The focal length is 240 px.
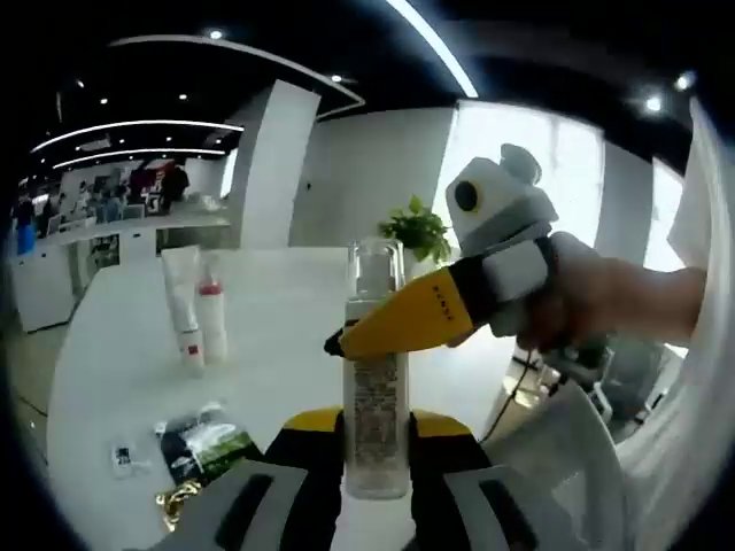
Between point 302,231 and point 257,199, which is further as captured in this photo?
point 302,231

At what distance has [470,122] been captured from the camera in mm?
1946

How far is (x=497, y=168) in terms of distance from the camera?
132 millimetres

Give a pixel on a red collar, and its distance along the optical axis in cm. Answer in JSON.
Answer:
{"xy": [210, 290], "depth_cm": 29.1}

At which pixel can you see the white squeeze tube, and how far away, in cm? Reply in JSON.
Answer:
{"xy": [180, 308], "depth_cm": 24.7}

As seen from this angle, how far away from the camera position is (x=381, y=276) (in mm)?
103

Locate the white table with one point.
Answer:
[115, 379]

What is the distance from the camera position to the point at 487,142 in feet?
6.313

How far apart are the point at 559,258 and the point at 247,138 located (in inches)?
121.31

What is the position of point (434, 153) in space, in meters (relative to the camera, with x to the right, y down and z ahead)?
(0.593, -1.569, 2.235)

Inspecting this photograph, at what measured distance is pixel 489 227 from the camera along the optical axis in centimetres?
14.6

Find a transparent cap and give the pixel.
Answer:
(376,271)

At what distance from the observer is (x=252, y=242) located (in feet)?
7.832

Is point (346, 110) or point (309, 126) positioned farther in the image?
point (346, 110)

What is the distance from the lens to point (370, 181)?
266.2cm

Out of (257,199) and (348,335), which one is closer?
(348,335)

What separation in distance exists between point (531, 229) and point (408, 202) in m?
2.577

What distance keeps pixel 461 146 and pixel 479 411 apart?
2.576 meters

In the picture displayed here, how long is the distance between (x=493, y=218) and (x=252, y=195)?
269.8 cm

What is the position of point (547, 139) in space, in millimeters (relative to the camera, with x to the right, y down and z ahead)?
(1651, -1572, 1573)

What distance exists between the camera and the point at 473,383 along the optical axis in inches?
16.89
